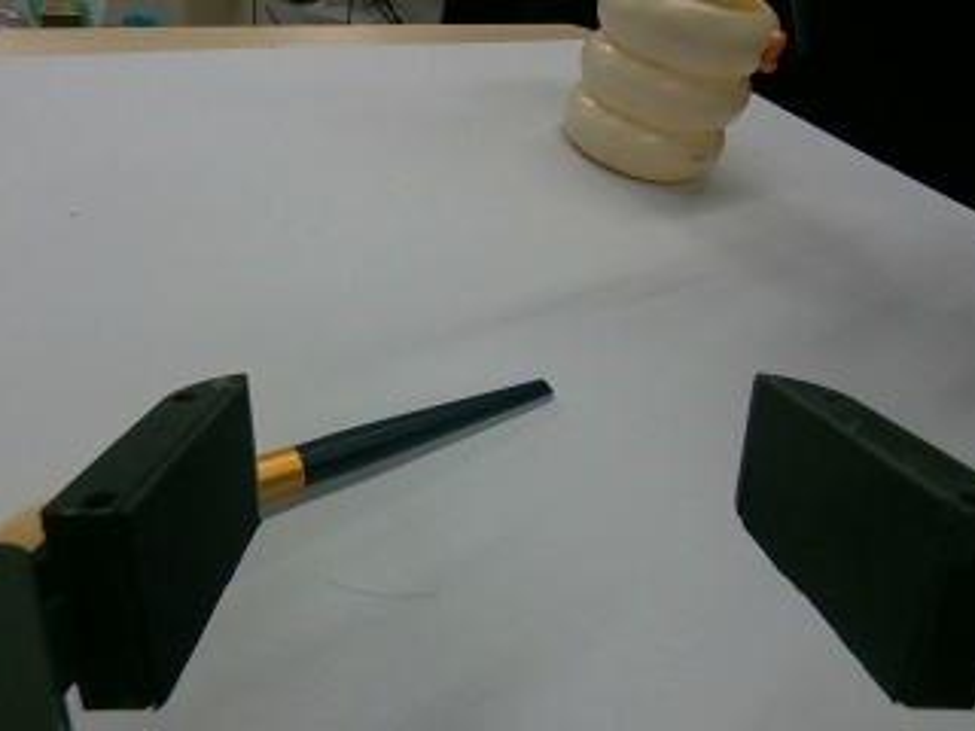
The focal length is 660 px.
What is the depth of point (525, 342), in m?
0.276
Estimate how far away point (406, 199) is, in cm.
33.7
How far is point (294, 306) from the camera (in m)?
0.262
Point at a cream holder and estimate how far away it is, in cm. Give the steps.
Location: (674, 53)
Edges: (587, 45), (742, 107)
Size in pixels = √((742 - 587)² + (107 - 45)²) = 167 px
Physical size ≈ 9.6 cm
Depth = focal length · physical size / size in pixels = 660 · 9.6 / 167 = 37.9 cm
